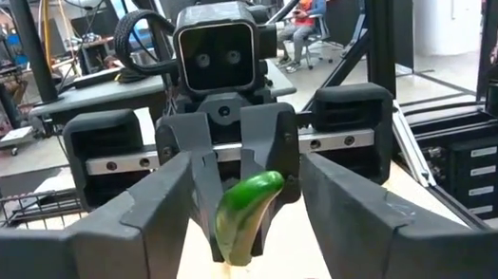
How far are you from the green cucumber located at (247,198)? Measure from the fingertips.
2.1 centimetres
